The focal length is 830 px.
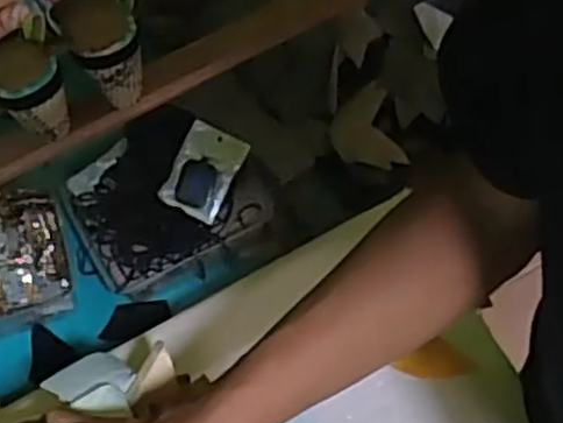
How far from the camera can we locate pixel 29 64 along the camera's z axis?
2.268ft

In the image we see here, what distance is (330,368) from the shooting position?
50.0 centimetres

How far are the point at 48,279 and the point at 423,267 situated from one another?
0.52 meters

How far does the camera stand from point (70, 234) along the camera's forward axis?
35.39 inches

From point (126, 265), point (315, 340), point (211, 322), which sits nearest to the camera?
point (315, 340)

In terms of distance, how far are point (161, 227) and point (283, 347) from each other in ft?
1.40

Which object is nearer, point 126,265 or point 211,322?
point 211,322

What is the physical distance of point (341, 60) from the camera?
3.411 feet

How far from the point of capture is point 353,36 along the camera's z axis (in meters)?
1.03

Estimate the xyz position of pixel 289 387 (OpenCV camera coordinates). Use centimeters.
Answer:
(0.4, 10.6, 49.4)

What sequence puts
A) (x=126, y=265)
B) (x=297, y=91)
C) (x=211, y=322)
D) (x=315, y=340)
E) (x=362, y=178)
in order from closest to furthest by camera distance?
(x=315, y=340)
(x=211, y=322)
(x=126, y=265)
(x=362, y=178)
(x=297, y=91)

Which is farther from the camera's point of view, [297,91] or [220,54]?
[297,91]

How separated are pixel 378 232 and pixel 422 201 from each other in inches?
1.28

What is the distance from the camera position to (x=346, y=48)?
40.70 inches

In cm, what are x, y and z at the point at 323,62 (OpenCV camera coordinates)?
(5.3, -18.8, 105.5)

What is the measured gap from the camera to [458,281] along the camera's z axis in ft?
1.64

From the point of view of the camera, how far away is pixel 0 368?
884mm

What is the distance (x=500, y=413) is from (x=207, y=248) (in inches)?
13.42

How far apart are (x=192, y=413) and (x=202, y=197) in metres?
0.43

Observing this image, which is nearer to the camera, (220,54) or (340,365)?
(340,365)

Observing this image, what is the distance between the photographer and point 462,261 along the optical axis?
49.7 cm

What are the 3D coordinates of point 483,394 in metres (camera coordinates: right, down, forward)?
(0.179, 0.163, 0.741)

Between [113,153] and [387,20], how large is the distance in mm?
387
